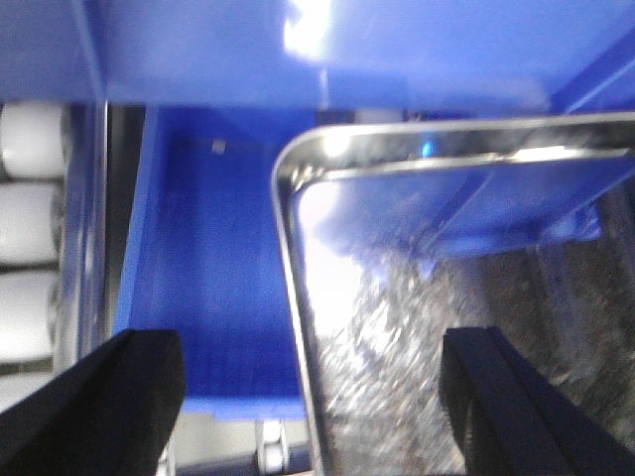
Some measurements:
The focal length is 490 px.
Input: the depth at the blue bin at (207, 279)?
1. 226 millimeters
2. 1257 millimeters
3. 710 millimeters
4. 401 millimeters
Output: 3
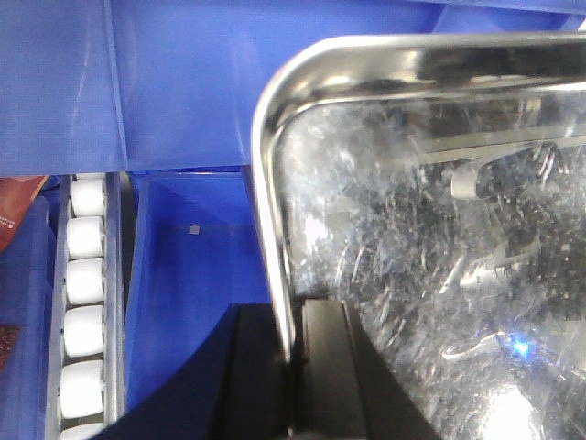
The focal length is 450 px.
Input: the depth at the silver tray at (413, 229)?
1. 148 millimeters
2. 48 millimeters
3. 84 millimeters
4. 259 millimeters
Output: 1
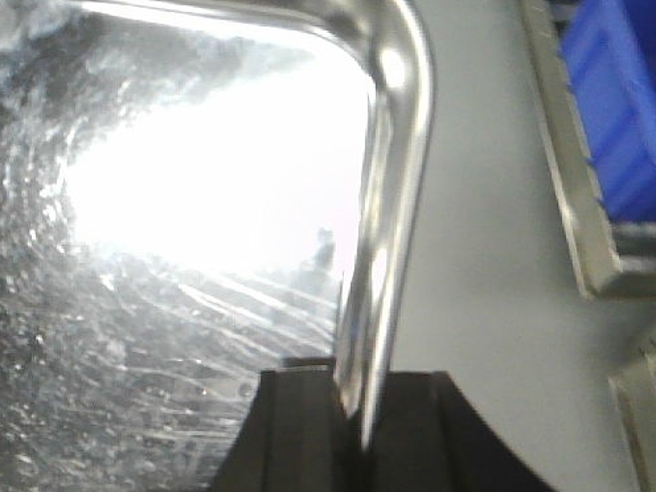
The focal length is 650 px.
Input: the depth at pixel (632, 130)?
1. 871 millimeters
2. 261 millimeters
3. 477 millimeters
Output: 1
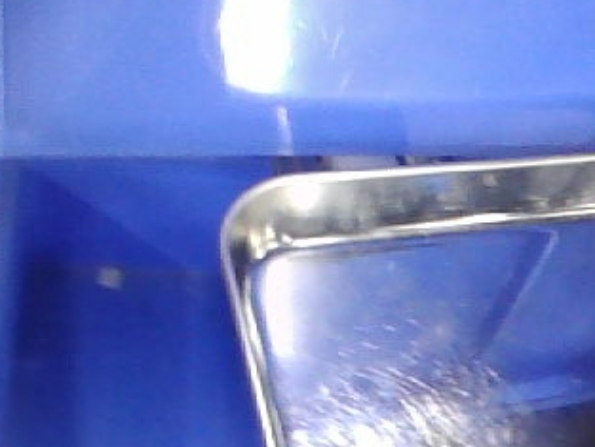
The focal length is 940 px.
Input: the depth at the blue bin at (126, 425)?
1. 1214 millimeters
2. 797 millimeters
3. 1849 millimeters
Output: 2
